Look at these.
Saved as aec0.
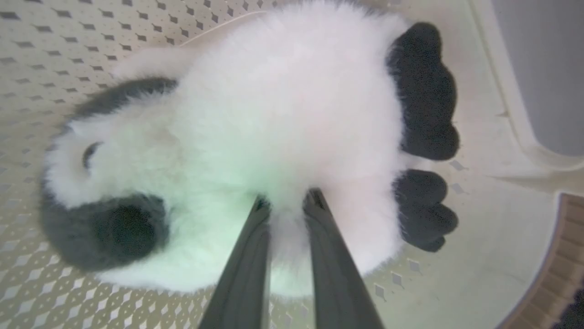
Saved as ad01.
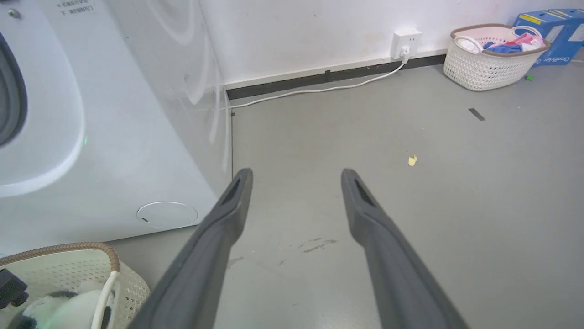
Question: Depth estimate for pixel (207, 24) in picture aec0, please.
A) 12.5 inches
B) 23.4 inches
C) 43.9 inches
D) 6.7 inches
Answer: D)

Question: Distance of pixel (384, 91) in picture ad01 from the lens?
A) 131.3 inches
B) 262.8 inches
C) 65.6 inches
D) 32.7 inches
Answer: D)

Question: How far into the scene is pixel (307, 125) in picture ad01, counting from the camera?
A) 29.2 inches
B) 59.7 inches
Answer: A)

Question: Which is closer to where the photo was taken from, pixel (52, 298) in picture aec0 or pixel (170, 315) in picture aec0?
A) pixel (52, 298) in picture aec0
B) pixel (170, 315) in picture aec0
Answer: A)

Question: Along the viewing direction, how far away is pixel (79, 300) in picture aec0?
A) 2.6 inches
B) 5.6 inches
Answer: B)

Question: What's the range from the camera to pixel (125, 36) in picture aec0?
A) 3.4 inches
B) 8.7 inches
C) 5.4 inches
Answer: C)

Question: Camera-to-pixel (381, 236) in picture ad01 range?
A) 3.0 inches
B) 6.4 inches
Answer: A)

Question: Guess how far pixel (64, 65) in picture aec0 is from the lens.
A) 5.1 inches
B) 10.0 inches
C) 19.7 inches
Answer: A)

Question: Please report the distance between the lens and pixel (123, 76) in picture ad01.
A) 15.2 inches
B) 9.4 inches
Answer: B)

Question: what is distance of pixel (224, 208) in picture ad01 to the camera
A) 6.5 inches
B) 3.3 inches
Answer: B)

